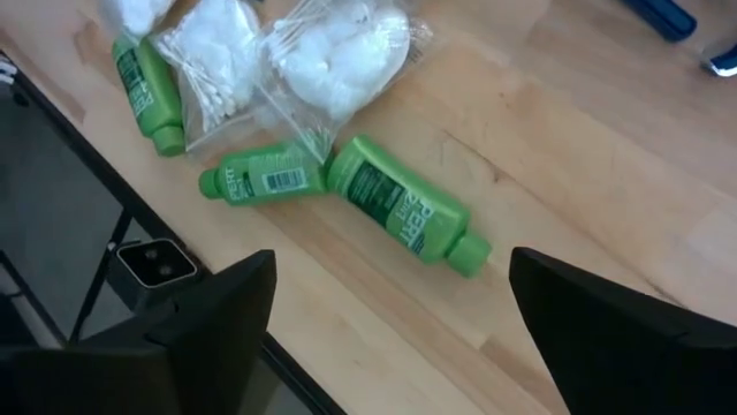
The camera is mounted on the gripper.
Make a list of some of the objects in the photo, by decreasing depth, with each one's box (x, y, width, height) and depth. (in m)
1. green bottle: [112, 37, 73, 120]; 0.275 m
2. black electronic device: [106, 239, 93, 75]; 0.258 m
3. bag of cotton pads: [151, 0, 109, 154]; 0.253 m
4. green bottle: [199, 144, 128, 61]; 0.230 m
5. bag of cotton pads: [258, 0, 177, 163]; 0.213 m
6. green bottle: [327, 135, 164, 143]; 0.196 m

